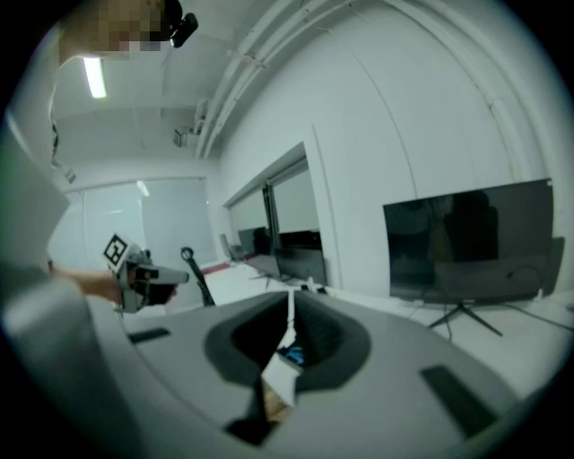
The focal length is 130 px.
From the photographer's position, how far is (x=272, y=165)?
1188 mm

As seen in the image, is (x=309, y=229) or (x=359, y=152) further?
(x=309, y=229)

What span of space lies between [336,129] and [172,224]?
8.753 ft

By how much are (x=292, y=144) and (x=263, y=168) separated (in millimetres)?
427

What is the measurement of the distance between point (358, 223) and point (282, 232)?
91.0 cm

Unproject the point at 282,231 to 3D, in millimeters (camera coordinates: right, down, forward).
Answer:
(-87, 63, 1467)

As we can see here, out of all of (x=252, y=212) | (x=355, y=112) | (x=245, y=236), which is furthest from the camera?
(x=252, y=212)

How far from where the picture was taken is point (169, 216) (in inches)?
73.86

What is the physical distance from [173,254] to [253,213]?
5.314ft

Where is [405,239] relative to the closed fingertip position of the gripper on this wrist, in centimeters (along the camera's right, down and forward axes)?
(38.7, -0.7, 26.2)

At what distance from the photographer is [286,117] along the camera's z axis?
985 millimetres

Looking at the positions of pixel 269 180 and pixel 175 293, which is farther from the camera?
pixel 269 180

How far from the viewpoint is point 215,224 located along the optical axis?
2368 mm

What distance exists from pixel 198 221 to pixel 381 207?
2.661m

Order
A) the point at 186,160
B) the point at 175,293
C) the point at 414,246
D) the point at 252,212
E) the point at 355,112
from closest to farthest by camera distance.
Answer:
the point at 175,293 < the point at 414,246 < the point at 355,112 < the point at 252,212 < the point at 186,160

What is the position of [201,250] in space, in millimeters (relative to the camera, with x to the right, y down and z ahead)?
(-1626, 448, 2180)

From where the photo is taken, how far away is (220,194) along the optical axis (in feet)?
8.022

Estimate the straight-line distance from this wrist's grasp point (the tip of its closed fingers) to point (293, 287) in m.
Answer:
0.878

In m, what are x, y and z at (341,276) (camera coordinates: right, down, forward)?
(0.325, 0.328, 0.816)

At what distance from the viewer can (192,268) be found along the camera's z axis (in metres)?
1.321

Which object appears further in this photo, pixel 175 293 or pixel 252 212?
pixel 252 212

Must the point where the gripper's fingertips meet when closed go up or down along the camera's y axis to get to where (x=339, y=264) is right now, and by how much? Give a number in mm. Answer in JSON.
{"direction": "down", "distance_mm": 189}

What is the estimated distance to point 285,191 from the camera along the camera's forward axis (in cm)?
136.1

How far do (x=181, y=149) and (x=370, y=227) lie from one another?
3.182 m

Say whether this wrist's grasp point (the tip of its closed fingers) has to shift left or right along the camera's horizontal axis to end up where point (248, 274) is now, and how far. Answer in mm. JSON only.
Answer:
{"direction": "left", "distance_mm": 427}

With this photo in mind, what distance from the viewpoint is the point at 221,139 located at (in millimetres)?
2303

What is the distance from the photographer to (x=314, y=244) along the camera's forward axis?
1.138 metres
